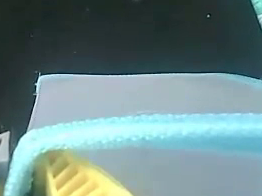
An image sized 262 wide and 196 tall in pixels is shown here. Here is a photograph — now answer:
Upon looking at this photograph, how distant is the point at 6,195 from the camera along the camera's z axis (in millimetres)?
118

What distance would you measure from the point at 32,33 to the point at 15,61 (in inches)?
0.84

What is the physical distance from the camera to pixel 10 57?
0.285m

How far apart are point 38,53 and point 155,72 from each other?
0.252ft

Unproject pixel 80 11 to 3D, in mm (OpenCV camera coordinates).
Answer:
(-33, -57, 295)

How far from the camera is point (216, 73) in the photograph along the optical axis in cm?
30.1

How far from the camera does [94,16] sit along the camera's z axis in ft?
0.972

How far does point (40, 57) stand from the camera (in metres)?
0.288

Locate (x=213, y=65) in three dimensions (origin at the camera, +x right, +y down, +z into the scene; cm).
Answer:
(5.3, -2.1, 30.5)

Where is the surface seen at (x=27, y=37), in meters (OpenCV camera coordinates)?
(-0.067, -0.039, 0.287)

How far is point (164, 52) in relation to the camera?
0.302m

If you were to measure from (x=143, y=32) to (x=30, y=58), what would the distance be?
0.076m

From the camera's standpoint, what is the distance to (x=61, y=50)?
0.953 ft

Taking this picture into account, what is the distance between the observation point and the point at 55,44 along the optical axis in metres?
0.290

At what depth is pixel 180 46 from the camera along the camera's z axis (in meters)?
0.304
